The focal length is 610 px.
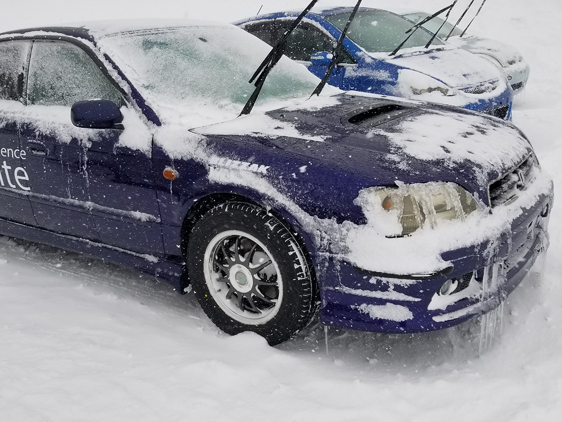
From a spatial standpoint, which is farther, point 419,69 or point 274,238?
point 419,69

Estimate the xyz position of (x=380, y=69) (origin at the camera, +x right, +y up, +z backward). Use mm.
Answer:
(968, 1371, -5978)

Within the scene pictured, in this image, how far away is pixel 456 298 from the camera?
274cm

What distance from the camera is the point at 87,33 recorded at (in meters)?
3.59

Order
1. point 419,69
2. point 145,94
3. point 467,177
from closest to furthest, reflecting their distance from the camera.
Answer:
1. point 467,177
2. point 145,94
3. point 419,69

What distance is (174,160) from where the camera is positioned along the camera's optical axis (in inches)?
123

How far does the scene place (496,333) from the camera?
3121mm

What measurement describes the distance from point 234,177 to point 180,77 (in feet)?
2.90

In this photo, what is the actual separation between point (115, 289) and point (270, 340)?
127 cm

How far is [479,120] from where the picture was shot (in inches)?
138

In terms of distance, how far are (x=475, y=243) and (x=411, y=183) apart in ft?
1.25

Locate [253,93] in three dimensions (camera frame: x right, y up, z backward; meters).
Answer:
(-0.16, 0.66, -3.43)

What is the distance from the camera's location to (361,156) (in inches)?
111

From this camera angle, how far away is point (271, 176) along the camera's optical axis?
282cm

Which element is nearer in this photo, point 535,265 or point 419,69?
point 535,265

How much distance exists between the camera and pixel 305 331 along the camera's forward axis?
3.30 m

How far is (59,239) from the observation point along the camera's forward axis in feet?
12.6

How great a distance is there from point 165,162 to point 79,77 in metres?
0.91

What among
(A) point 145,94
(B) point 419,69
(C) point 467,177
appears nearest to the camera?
(C) point 467,177

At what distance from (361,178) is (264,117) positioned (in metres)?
0.88

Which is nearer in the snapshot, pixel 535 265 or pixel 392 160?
pixel 392 160

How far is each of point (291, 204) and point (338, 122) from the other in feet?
2.24

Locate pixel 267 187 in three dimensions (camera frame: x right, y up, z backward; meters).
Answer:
(-0.07, 0.11, -2.83)
